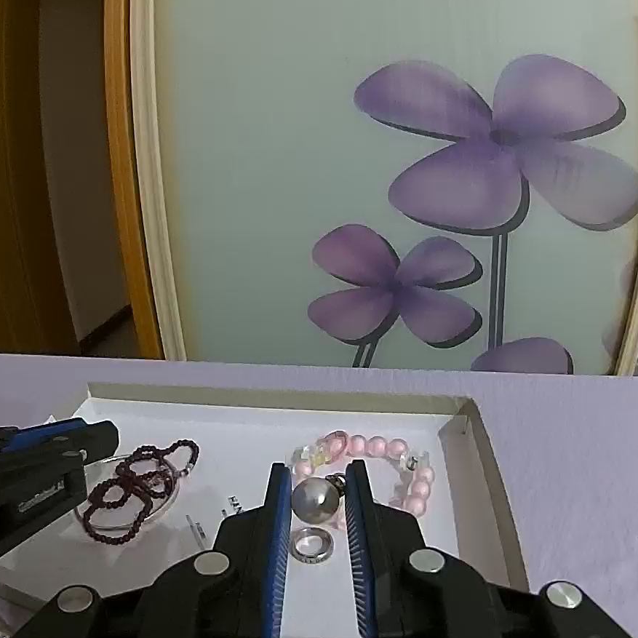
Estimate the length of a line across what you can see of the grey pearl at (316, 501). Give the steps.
Physical size ≈ 1.3 cm
Edge pixels: (298, 484), (332, 517)
Size in the image = √((332 - 298)² + (517 - 484)²) = 47 px
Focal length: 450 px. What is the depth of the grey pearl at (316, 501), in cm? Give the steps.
Depth = focal length · physical size / size in the image = 450 · 1.3 / 47 = 12.4 cm
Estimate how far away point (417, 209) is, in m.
0.627
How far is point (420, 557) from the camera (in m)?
0.075
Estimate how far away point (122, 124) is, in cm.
58.4
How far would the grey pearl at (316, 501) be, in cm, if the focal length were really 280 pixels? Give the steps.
Depth = focal length · physical size / size in the image = 280 · 1.3 / 47 = 7.7 cm
